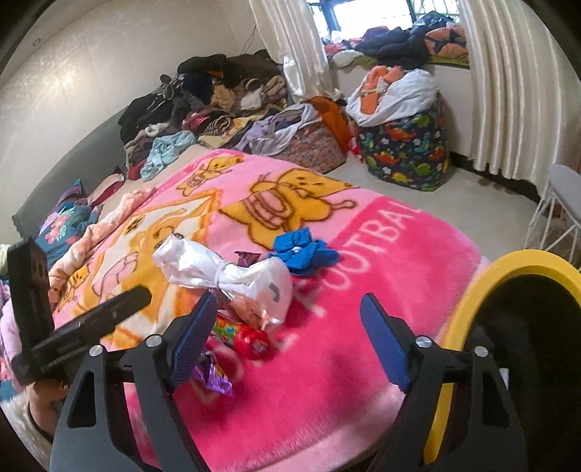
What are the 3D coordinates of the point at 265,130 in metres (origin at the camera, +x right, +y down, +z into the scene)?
(-0.141, -0.659, 1.246)

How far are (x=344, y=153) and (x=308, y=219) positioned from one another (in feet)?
4.546

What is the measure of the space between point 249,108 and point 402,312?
1.670 metres

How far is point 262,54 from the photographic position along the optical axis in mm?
1451

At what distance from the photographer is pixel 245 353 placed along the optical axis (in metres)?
0.175

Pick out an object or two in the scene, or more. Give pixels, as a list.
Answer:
- yellow-rimmed bin (508,269)

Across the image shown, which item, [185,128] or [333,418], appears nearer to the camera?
[333,418]

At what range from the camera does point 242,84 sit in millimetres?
1324

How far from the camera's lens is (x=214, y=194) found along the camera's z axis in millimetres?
470

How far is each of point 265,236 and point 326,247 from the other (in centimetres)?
9.3

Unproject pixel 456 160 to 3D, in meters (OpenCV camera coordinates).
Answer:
(1.015, -0.475, 1.010)

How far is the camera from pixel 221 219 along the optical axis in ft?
1.153

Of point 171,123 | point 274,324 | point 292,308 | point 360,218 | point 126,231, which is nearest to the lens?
point 274,324

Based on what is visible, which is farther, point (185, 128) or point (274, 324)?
point (185, 128)

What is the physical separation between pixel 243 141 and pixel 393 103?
1.012 meters

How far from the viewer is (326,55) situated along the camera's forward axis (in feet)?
3.884

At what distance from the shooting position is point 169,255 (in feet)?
0.739

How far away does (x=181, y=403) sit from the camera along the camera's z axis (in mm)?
158
